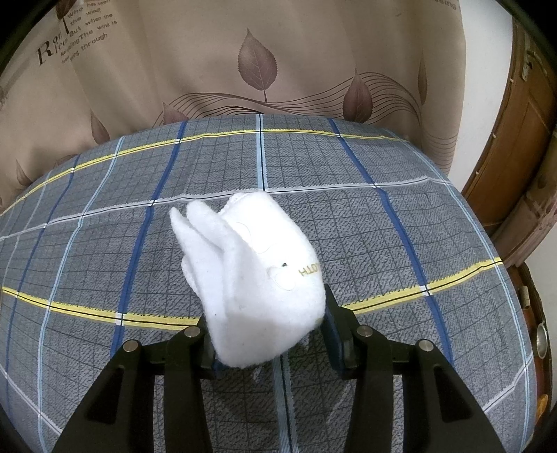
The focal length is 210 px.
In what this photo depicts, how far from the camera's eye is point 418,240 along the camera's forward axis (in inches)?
5.52

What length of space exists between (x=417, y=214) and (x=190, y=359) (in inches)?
7.48

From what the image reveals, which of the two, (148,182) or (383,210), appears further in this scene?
(148,182)

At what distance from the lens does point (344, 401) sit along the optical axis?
0.08 m

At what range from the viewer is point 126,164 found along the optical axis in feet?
0.71

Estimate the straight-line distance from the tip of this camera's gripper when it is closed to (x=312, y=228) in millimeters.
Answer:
53

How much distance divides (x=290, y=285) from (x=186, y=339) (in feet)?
0.15

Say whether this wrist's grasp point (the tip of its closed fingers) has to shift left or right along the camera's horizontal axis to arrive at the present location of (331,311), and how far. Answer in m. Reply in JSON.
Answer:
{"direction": "right", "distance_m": 0.022}

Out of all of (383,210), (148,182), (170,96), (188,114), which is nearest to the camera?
(383,210)

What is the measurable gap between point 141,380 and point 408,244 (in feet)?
0.58

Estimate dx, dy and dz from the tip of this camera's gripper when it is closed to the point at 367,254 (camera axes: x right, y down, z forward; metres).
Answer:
(0.060, -0.024, 0.007)

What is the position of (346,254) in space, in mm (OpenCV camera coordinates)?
(46, 12, 137)

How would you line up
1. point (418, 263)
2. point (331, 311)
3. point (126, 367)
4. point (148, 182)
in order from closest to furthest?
1. point (126, 367)
2. point (331, 311)
3. point (418, 263)
4. point (148, 182)

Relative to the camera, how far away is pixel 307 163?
20.4cm

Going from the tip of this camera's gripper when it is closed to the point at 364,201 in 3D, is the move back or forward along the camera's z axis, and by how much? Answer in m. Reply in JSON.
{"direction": "forward", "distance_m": 0.039}

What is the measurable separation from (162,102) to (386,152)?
31.0cm

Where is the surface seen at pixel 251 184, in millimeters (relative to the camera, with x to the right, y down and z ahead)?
(-23, -46, 185)

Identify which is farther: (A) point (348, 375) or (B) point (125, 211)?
(B) point (125, 211)

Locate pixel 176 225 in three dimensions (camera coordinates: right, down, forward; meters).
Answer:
(-0.044, -0.005, 0.087)

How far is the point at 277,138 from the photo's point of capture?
0.769 feet

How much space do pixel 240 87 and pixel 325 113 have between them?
132mm

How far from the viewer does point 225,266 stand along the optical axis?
0.07m

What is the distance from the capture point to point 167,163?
0.696 ft

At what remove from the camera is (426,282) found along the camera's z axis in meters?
0.12

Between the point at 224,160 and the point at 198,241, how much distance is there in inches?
5.94

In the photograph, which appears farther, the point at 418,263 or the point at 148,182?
the point at 148,182

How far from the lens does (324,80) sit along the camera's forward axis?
0.24 meters
